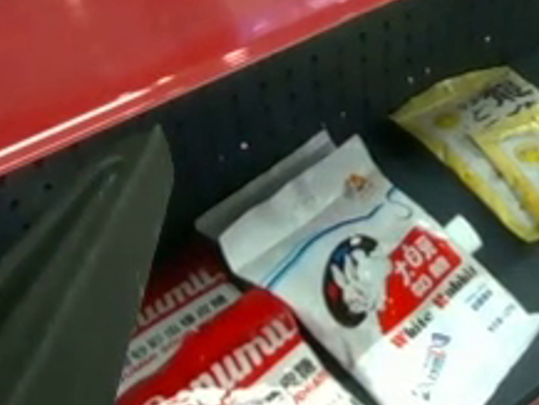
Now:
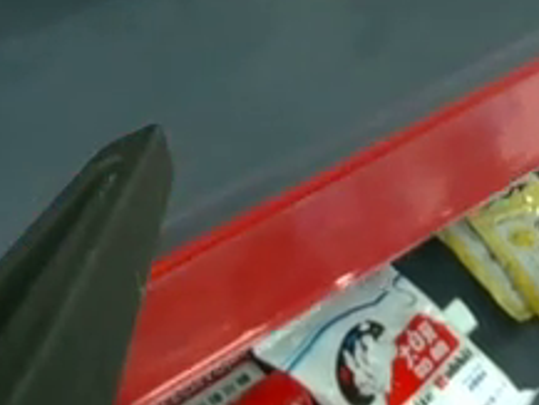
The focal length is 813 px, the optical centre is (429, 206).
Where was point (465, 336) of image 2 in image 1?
[468, 254]
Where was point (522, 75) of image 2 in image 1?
out of view
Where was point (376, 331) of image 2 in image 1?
[368, 246]
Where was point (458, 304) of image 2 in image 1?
[460, 221]
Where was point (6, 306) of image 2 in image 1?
on the gripper
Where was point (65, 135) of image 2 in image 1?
out of view
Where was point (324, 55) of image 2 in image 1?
out of view
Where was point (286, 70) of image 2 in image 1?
out of view
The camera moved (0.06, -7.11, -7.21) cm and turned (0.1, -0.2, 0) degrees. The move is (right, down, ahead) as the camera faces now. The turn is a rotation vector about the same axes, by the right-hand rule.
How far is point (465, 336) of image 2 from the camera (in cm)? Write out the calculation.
Same point in image 1: (468, 254)
Lens distortion: small
With the camera's turn undone = (468, 254) rotated by (-0.1, 0.2, 0) degrees = (471, 255)
Disparity in y = 255 − 336 = -81 px
Pixels from centre = 255 − 206 = 49 px
Depth = (focal length × move down − pixels from centre × move ahead) / disparity = (813 × (-7.11) − 49 × (-7.21)) / (-81) = (-5780.43 − (-353.29)) / (-81) = -5427.14 / (-81) = 67.0 cm
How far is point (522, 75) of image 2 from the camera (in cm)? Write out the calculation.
Same point in image 1: out of view, so can't triangulate
Estimated depth ≈ 31.1 cm
